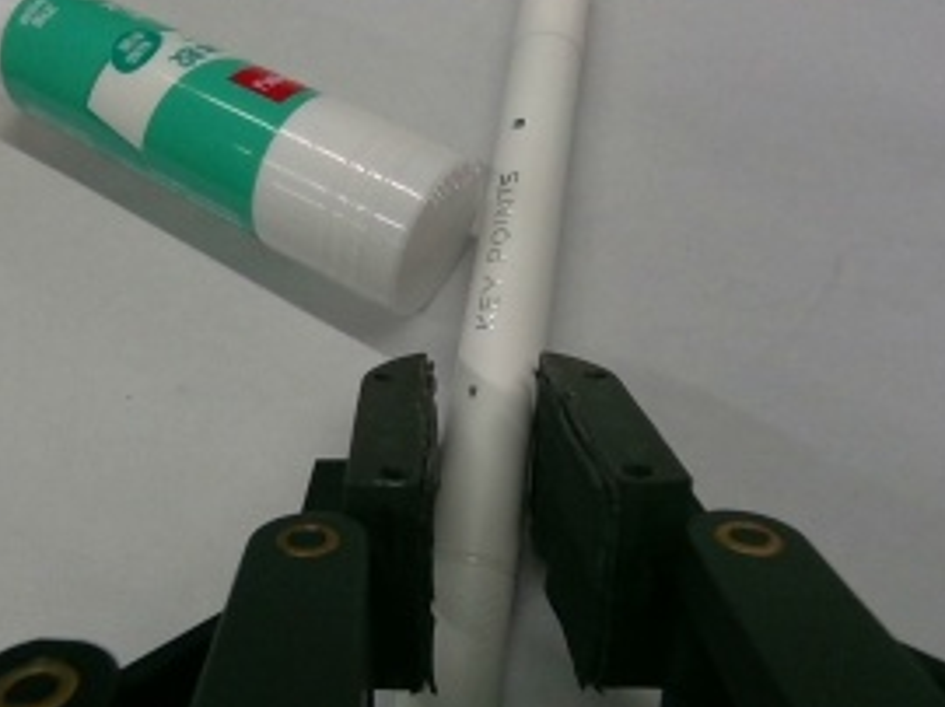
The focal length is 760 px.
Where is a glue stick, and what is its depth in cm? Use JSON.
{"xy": [351, 194], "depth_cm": 10.7}
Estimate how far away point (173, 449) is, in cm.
12.0
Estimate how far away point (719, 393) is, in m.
0.116
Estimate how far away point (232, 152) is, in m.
0.113
